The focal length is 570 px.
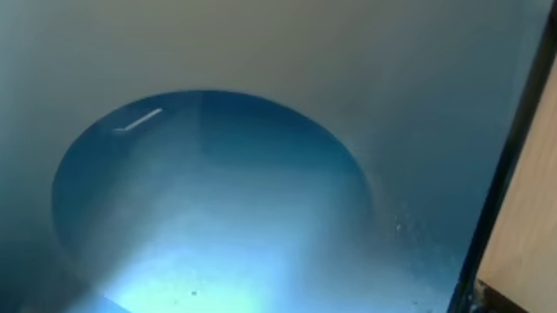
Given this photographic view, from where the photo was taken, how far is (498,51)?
0.069 m

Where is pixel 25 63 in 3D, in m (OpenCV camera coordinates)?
(-0.032, -0.012, 0.067)

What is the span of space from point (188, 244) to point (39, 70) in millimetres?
33

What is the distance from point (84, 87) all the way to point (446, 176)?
0.049m

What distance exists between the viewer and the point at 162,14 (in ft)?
0.211

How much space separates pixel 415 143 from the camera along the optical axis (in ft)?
0.250

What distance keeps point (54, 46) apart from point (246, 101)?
2.5 cm

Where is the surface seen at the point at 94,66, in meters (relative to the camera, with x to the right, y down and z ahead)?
(-0.023, -0.011, 0.068)

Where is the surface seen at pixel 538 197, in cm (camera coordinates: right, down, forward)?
(13.3, 2.0, 31.0)

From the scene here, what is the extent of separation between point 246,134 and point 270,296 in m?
0.030

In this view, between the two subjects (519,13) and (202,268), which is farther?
(202,268)

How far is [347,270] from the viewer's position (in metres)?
0.088

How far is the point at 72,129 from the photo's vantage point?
0.238 feet

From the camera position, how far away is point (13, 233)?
82 mm

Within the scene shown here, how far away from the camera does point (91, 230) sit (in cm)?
8.2

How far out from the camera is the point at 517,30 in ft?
0.223

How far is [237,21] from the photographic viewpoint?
6.5cm

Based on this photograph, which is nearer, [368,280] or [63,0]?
[63,0]

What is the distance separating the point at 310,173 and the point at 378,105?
13 mm

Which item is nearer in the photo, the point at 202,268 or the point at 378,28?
the point at 378,28
